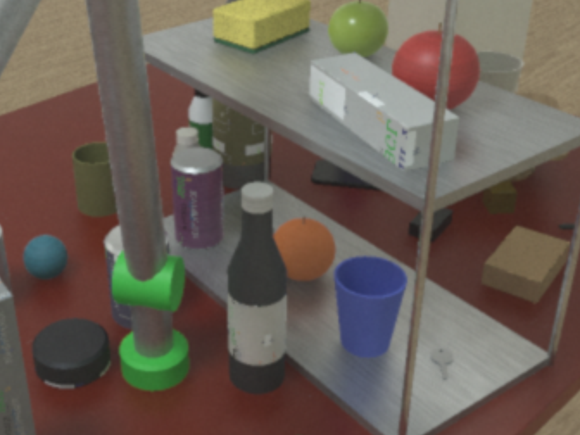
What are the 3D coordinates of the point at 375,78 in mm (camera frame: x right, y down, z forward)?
(78, -131, 808)

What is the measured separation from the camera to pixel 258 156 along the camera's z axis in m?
1.26

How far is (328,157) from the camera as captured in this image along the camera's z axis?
0.78 m

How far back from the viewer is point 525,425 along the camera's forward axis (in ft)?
2.93

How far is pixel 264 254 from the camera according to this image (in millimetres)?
833

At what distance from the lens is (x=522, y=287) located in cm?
106.5

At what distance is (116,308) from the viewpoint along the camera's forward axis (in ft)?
3.21

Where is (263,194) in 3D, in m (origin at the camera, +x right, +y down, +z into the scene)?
(-0.026, -0.022, 0.808)

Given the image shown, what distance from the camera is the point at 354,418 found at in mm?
887

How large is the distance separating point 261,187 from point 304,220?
0.735 feet

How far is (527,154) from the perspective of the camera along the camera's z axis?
0.77m

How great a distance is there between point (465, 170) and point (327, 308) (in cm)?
32.9
